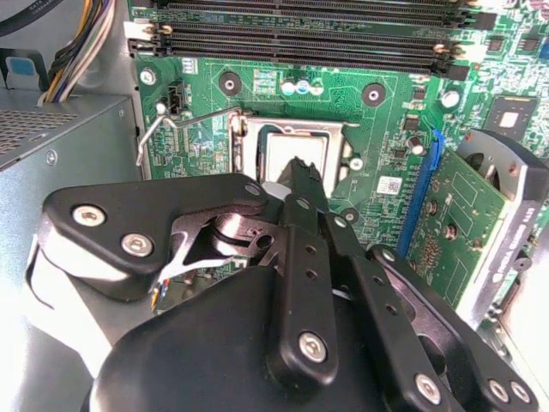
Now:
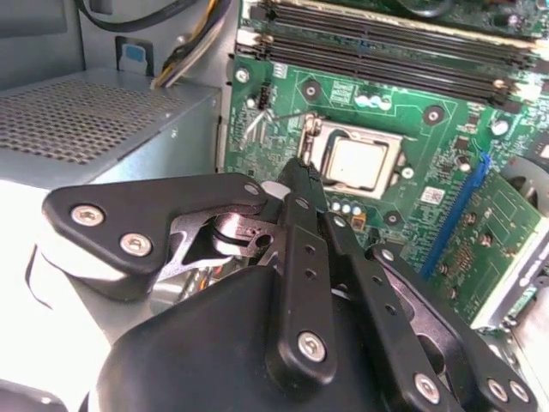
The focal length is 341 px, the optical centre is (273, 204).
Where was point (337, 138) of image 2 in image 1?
[269, 135]
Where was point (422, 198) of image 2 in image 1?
[378, 190]
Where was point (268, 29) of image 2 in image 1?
[166, 18]
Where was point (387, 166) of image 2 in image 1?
[331, 160]
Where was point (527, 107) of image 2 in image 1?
[477, 72]
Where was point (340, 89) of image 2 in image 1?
[262, 78]
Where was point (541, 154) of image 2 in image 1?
[501, 124]
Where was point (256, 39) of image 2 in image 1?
[146, 30]
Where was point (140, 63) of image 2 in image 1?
[30, 77]
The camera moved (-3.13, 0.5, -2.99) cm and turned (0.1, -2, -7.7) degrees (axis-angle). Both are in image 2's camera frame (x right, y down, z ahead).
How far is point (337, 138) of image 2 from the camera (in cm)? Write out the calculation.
In image 1: (269, 135)
Lens distortion: small
Without the rotation = (269, 135) rotated by (-0.1, 2, 7.7) degrees = (290, 136)
Disparity in x = 290 - 337 = -47 px
Pixels from centre = 290 - 273 = 17 px
Depth = (focal length * move right - pixels from centre * move ahead) / disparity = (341 * (-3.13) - 17 * (-2.99)) / (-47) = (-1067.33 - (-50.83)) / (-47) = -1016.5 / (-47) = 21.6 cm
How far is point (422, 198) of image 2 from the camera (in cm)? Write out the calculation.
In image 1: (378, 190)
Lens distortion: small
Without the rotation = (378, 190) rotated by (-0.1, 2, 7.7) degrees = (392, 206)
Disparity in x = 392 - 422 = -30 px
Pixels from centre = 392 - 273 = 119 px
Depth = (focal length * move right - pixels from centre * move ahead) / disparity = (341 * (-3.13) - 119 * (-2.99)) / (-30) = (-1067.33 - (-355.81)) / (-30) = -711.52 / (-30) = 23.7 cm
